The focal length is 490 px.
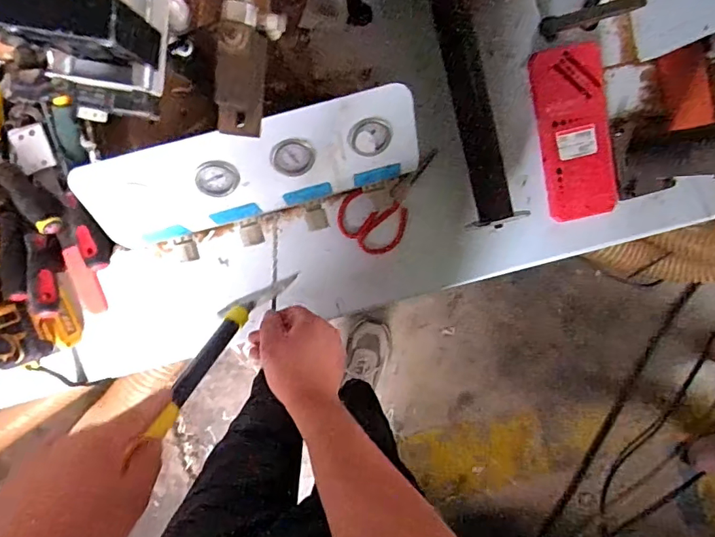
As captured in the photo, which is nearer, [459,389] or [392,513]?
[392,513]

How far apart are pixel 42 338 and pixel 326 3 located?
1.900 feet

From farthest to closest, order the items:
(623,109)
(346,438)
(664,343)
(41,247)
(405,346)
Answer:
(664,343), (405,346), (623,109), (41,247), (346,438)

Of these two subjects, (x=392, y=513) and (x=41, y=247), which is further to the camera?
(x=41, y=247)

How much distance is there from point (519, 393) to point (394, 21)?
1.135m

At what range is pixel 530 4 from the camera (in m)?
0.653

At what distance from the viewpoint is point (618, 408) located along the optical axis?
149.0 centimetres

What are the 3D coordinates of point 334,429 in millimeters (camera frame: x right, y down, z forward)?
(-20, 147, 444)

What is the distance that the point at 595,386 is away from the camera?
57.44 inches

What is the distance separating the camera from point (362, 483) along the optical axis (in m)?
0.411

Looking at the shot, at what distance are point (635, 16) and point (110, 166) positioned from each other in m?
0.717

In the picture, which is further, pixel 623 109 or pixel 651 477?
pixel 651 477

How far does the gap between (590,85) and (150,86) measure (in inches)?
23.23

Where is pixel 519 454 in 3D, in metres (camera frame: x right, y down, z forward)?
(0.481, 0.553, 1.434)

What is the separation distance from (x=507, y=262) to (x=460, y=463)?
2.978ft

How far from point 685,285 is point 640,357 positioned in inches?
10.32

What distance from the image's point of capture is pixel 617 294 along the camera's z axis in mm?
1426

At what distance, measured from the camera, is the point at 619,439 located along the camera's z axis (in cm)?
151.2

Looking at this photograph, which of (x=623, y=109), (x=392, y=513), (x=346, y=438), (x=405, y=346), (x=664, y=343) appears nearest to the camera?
(x=392, y=513)

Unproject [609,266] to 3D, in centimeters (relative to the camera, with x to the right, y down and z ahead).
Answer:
(71.6, -0.5, 136.2)

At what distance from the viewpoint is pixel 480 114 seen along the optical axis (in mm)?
624

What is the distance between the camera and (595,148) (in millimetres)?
702

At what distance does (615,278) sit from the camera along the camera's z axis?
1.375 metres
